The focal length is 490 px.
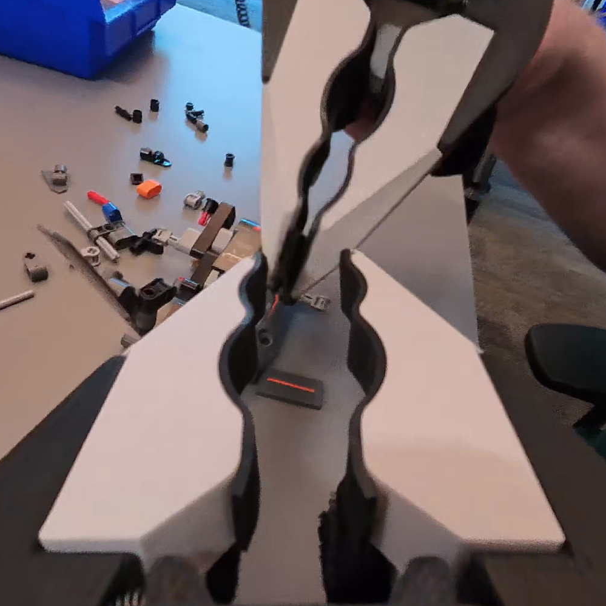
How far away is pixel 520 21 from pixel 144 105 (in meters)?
0.342

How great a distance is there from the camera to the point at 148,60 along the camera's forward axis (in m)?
0.489

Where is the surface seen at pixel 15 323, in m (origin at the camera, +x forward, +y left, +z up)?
(0.226, 0.133, -0.009)

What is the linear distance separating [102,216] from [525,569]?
0.961ft

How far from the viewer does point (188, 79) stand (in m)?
0.480

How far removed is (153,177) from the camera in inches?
13.45

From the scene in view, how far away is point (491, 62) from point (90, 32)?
361 mm

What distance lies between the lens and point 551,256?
2001mm

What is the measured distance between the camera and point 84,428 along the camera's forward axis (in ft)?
0.256

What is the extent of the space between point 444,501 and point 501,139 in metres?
0.281

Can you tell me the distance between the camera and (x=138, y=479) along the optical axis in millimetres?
70

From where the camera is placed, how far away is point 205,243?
10.73 inches

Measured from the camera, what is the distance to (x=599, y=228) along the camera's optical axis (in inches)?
12.61

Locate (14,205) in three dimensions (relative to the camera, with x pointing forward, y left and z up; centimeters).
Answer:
(28.3, 16.6, 5.6)

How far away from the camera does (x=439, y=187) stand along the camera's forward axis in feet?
1.468

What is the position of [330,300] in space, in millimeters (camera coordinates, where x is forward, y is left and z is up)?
(294, -17, 1)
